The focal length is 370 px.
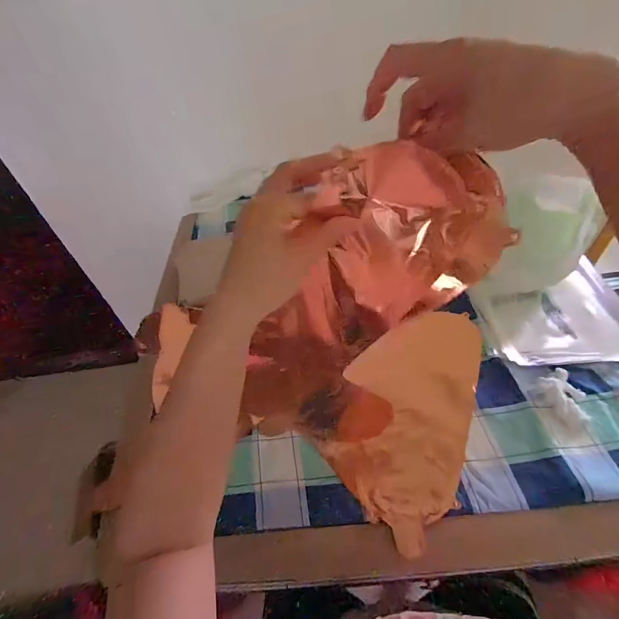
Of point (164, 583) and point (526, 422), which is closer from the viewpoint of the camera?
point (164, 583)

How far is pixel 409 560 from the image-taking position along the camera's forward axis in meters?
0.458

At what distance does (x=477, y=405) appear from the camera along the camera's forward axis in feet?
1.913

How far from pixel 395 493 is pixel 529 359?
33.3 centimetres

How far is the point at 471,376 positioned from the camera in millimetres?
620

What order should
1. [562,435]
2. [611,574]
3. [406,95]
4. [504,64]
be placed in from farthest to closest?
1. [562,435]
2. [611,574]
3. [406,95]
4. [504,64]

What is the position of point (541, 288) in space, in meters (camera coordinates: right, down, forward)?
(0.458, -0.040, 0.724)

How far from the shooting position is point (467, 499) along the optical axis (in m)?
0.497

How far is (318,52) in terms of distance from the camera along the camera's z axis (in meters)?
0.802

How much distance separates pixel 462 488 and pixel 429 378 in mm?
173

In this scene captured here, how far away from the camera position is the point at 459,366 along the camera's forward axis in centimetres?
62.7

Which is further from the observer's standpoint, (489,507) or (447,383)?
(447,383)

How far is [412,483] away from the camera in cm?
50.2

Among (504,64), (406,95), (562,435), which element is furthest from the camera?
(562,435)

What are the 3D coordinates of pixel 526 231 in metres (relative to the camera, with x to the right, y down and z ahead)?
(0.424, -0.151, 0.722)

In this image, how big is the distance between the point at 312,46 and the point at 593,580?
972 millimetres

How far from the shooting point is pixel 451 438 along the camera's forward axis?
55.0cm

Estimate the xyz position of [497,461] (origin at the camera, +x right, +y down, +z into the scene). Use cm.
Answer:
(27.7, 22.4, 52.7)

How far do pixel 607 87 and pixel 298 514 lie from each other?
21.06 inches

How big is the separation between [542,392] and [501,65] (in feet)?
1.655

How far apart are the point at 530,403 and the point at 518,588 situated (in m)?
0.263

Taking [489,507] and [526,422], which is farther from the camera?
[526,422]

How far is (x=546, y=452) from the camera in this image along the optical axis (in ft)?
1.704
